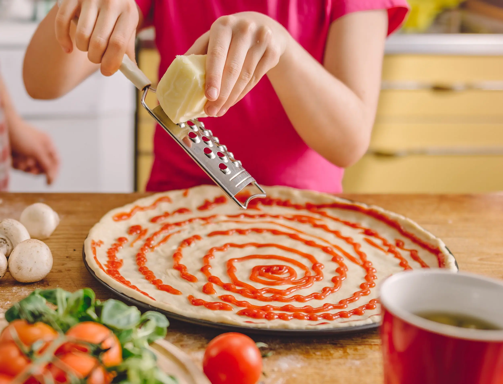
For the block of cheese and the tomato on the vine near (94, 338), which is farther from the camera? -> The block of cheese.
Can you estimate how long the round pizza pan is? -> 0.30 m.
I'd like the real length of the tomato on the vine near (94, 338), please. -> 0.04 m.
How distant is the tomato on the vine near (94, 338) from the block of cheese near (183, 88)? -> 0.27 m.
